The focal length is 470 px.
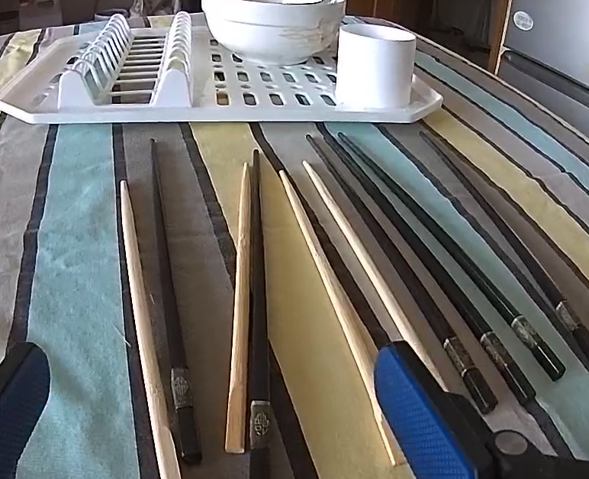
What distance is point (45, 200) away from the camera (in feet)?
0.827

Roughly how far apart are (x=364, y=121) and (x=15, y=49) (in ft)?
1.529

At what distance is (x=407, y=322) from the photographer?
20.8 centimetres

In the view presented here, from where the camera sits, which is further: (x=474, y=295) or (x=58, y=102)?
(x=58, y=102)

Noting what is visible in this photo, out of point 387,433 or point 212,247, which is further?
point 212,247

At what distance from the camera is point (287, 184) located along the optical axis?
0.287 m

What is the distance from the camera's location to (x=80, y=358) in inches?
6.74

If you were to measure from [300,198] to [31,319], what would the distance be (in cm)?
16.8

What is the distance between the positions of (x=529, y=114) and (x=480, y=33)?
3817 millimetres

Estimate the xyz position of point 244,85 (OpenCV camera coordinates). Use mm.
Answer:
(-43, -139, 410)

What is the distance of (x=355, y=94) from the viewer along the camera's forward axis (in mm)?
382

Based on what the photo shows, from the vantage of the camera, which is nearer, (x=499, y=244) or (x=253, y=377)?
(x=253, y=377)

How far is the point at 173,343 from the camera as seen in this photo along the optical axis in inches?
7.32

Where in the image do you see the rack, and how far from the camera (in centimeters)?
(220, 105), 36.0 centimeters

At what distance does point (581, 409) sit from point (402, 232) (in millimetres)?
140

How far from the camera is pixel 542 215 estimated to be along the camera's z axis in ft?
1.002

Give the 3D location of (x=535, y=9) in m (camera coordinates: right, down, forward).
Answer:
(0.619, -0.541, 0.945)

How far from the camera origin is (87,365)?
0.170 m
